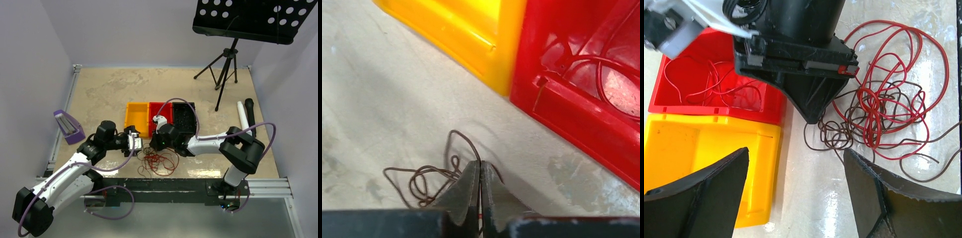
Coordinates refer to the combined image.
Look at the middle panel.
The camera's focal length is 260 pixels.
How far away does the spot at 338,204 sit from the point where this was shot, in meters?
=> 0.234
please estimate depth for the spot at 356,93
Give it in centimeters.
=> 22.7
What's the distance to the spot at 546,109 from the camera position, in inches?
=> 4.7
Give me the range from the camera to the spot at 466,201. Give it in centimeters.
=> 8.6
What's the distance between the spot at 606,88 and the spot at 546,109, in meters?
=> 0.046
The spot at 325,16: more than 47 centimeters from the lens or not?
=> No.
